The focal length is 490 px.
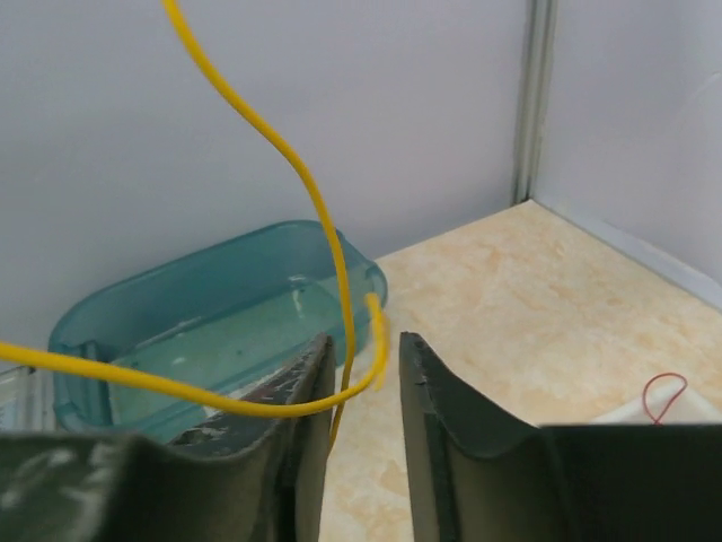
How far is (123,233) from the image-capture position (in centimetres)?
61.0

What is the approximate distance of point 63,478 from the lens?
0.104ft

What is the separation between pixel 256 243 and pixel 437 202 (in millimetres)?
311

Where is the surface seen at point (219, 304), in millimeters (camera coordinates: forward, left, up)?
(681, 195, -46)

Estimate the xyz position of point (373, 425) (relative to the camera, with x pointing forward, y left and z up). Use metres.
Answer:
(0.517, -0.014, -0.163)

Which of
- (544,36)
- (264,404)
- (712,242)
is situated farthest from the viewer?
(544,36)

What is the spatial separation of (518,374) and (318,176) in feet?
1.227

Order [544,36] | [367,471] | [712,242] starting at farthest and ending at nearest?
[544,36]
[712,242]
[367,471]

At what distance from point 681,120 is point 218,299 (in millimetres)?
645

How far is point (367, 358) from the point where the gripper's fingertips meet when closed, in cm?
45.1

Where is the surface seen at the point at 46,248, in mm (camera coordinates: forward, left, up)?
(580, 366, 26)

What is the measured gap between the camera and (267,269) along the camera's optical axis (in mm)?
698

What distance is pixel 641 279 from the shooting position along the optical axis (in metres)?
0.653

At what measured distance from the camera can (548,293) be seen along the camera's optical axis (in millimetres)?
650

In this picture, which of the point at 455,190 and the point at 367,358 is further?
the point at 455,190

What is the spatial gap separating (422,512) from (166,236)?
2.017 feet

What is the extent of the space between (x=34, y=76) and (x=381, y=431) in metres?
0.500

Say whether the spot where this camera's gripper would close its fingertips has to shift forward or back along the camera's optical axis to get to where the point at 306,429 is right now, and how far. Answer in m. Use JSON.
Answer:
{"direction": "back", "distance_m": 0.058}

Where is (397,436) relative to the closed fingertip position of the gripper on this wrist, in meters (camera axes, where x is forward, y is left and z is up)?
(0.355, -0.036, -0.150)

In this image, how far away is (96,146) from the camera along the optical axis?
1.801 ft

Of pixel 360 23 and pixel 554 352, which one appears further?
pixel 360 23

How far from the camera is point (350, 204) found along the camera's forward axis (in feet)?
2.420

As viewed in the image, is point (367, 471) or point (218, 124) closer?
point (367, 471)

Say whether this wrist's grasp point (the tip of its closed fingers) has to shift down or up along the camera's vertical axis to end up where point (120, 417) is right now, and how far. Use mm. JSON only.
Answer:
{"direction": "down", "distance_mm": 140}

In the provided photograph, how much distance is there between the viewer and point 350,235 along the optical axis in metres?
0.767

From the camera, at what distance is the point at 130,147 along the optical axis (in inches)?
22.25

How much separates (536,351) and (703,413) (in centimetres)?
19.3
